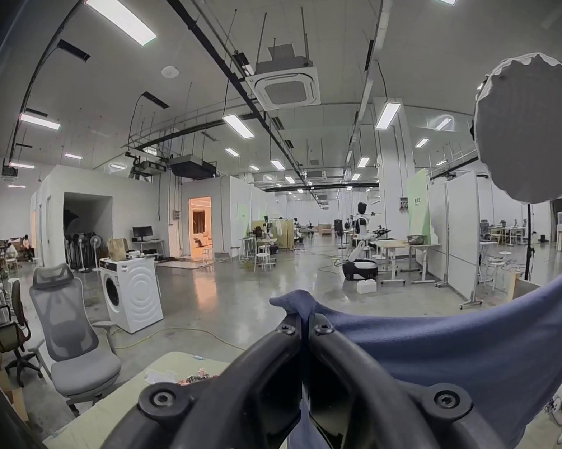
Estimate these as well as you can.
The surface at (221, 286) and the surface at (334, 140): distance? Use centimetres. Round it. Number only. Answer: 713
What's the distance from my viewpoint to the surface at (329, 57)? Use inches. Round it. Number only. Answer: 150
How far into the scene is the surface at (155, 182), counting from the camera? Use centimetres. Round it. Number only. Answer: 726
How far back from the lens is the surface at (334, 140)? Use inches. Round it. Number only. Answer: 313
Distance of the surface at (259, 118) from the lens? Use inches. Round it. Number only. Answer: 170
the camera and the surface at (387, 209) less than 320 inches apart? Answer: yes
